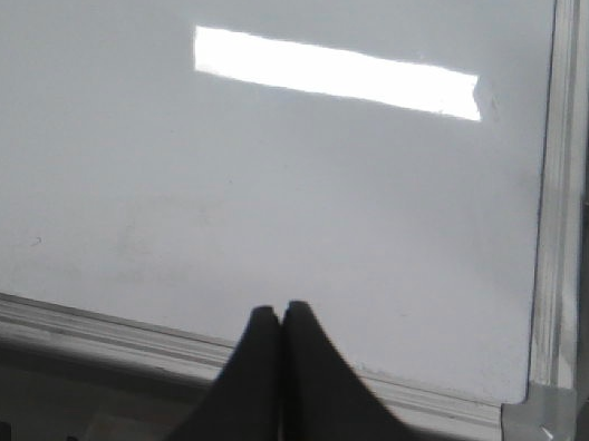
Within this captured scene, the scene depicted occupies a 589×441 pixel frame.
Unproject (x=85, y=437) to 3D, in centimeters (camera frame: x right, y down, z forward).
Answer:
(-10.4, 10.7, 27.5)

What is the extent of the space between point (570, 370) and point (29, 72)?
0.926 ft

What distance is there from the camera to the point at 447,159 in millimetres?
263

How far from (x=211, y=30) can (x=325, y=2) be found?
6.0 cm

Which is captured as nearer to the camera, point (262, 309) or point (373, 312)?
point (262, 309)

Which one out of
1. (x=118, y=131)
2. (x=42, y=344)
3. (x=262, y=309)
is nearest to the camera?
(x=262, y=309)

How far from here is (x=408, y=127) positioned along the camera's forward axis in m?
0.265

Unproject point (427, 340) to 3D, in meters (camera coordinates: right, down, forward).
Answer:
(0.059, 0.053, 0.246)

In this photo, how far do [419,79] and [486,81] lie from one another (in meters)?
0.033

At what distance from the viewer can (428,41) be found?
0.275 meters

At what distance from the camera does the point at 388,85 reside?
0.269 metres

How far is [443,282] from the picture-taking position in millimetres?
252

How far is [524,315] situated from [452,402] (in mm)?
52

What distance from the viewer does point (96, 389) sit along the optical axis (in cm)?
25.2

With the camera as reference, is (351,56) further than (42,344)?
Yes

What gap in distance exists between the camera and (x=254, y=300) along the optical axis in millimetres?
244

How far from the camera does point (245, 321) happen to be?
24.2cm

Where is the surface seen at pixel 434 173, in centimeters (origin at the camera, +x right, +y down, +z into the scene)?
(6.7, -2.3, 26.2)

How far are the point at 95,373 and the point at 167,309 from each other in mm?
42

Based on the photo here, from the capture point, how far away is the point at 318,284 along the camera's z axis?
0.247m

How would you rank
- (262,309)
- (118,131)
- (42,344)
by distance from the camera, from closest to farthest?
(262,309) → (42,344) → (118,131)

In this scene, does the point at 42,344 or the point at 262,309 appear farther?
the point at 42,344

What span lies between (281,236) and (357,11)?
0.122 m
